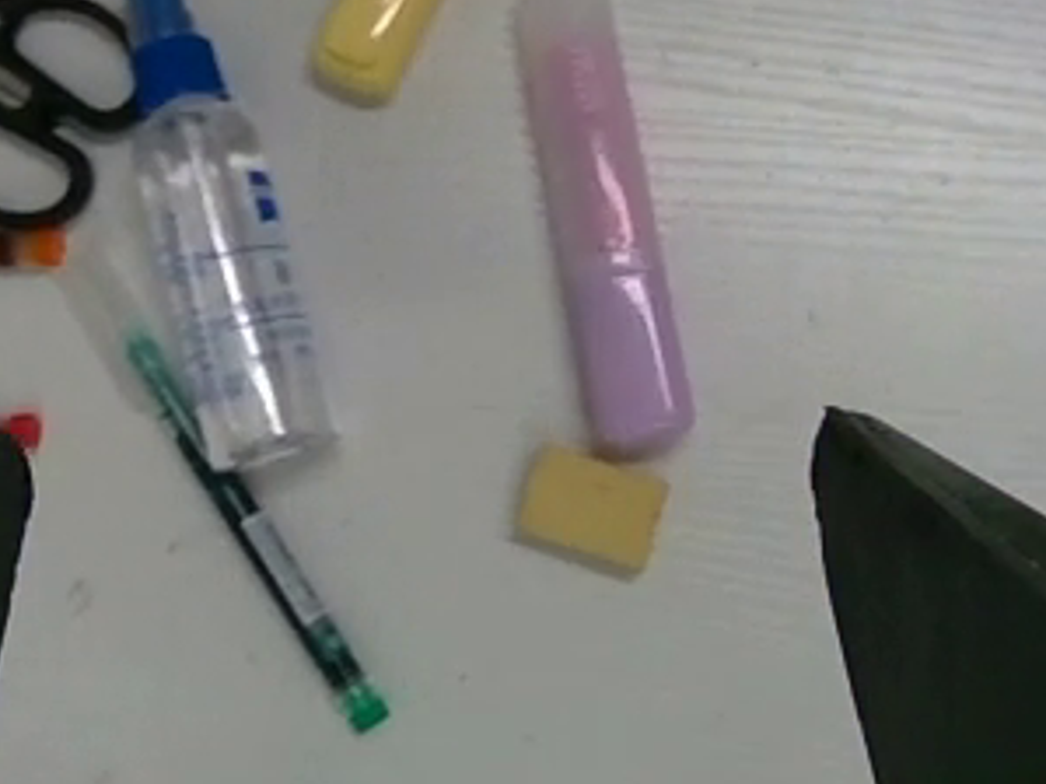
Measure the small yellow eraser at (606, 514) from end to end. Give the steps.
True size ≈ 3.1 cm
Edges: (526, 493), (655, 527)
Size in pixels = sqrt((655 - 526)^2 + (527 - 493)^2) = 133 px
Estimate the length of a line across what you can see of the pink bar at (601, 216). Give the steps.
True size ≈ 2.5 cm
Edges: (553, 226), (652, 206)
Size in pixels = sqrt((652 - 553)^2 + (226 - 206)^2) = 101 px
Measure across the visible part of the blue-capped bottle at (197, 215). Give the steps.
True size ≈ 3.2 cm
Edges: (151, 227), (273, 196)
Size in pixels = sqrt((273 - 151)^2 + (227 - 196)^2) = 126 px
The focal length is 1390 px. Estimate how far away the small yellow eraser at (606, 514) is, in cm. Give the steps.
Distance = focal length * true size / size in pixels = 1390 * 3.1 / 133 = 32.4 cm
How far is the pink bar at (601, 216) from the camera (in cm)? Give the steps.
Distance = focal length * true size / size in pixels = 1390 * 2.5 / 101 = 34.4 cm
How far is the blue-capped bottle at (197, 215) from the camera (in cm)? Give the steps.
Distance = focal length * true size / size in pixels = 1390 * 3.2 / 126 = 35.3 cm
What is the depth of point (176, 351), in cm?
35.6
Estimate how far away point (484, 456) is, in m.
0.34
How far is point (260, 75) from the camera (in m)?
0.36
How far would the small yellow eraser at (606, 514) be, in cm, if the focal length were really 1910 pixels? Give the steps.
Distance = focal length * true size / size in pixels = 1910 * 3.1 / 133 = 44.5 cm
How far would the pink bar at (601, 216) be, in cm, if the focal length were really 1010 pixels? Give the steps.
Distance = focal length * true size / size in pixels = 1010 * 2.5 / 101 = 25.0 cm
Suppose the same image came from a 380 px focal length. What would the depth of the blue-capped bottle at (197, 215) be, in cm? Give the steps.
Distance = focal length * true size / size in pixels = 380 * 3.2 / 126 = 9.7 cm
